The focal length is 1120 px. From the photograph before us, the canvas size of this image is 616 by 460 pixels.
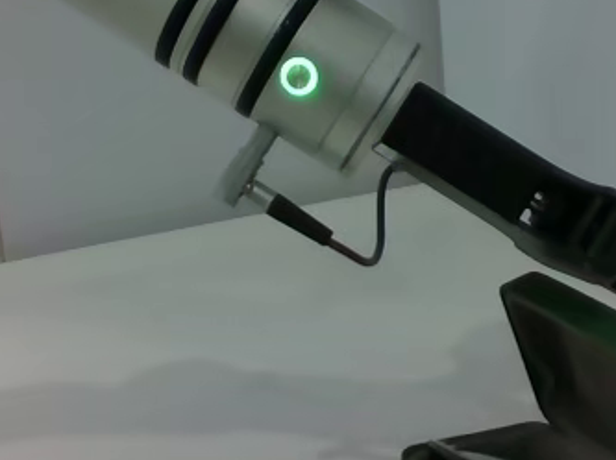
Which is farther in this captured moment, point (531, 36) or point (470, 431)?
point (531, 36)

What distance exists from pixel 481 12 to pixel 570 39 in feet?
0.340

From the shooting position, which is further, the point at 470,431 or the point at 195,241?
the point at 195,241

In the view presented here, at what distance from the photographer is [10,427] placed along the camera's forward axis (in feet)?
1.696

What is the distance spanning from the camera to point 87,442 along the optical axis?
0.498m

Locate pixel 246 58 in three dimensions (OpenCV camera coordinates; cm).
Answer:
(-1.9, -5.5, 35.3)

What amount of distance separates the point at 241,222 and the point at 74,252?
0.413 feet

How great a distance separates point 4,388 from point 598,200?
1.071 feet

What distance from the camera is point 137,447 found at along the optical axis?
0.489 meters

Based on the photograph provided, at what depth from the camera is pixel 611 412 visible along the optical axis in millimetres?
375

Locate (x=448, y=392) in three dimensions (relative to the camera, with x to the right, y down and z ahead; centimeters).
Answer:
(6.5, 7.5, 52.5)

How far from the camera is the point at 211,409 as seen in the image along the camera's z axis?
20.59 inches

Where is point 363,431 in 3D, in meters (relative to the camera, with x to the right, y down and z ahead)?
(0.024, 0.087, 0.493)

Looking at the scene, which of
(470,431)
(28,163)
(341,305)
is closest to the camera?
(470,431)

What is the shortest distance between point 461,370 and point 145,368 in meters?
0.160

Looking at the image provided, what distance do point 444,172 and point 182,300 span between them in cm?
33.9

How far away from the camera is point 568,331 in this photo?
0.378 metres

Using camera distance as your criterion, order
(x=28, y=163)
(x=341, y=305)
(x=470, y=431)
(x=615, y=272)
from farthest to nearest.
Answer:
(x=28, y=163) > (x=341, y=305) > (x=470, y=431) > (x=615, y=272)

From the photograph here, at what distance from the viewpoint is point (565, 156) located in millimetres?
758

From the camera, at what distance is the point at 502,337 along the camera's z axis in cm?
58.4

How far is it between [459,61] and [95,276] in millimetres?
324

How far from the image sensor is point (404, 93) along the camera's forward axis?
0.358 metres

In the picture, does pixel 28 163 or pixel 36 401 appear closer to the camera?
pixel 36 401
